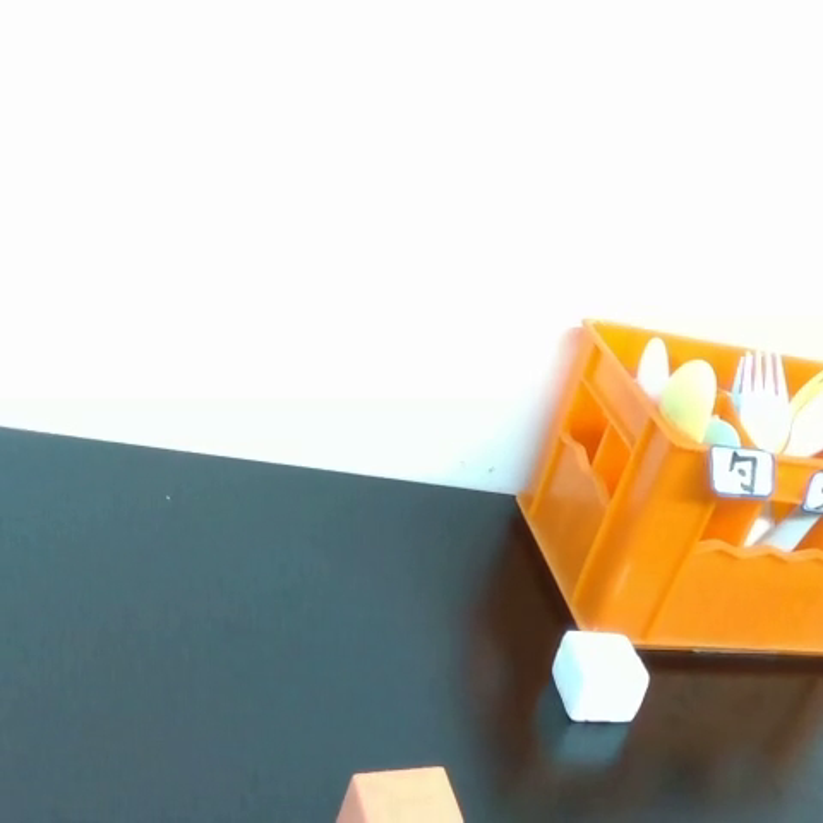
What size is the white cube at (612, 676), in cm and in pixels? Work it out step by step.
Actual size ≈ 4.9 cm
Edge pixels: (552, 675), (648, 678)
Apparent size = √((648 - 552)² + (678 - 675)²) = 96 px
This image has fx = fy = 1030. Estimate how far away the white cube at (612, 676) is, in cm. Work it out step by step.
Depth = focal length · actual size / apparent size = 1030 · 4.9 / 96 = 52.6 cm
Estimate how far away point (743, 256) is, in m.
0.634
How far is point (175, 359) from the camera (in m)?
0.575
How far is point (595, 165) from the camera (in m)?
0.582
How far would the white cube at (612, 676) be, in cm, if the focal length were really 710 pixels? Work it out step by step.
Depth = focal length · actual size / apparent size = 710 · 4.9 / 96 = 36.2 cm
